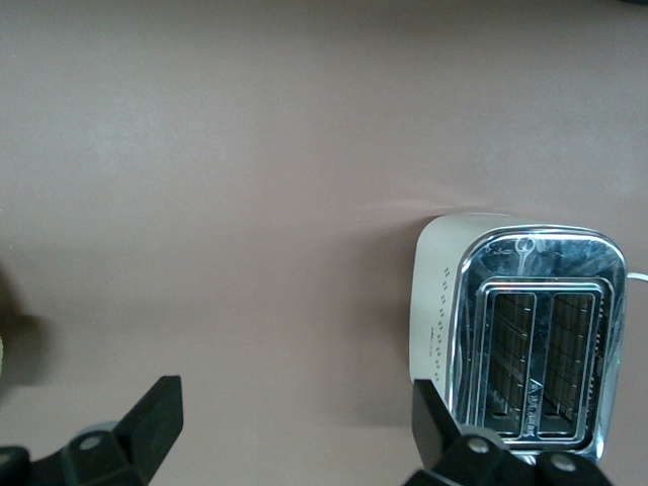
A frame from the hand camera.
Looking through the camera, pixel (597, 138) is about 49.3 cm away.
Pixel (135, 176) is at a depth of 49.3 cm.
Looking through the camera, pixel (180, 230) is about 50.4 cm away.
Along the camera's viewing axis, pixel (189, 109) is 48.2 cm out.
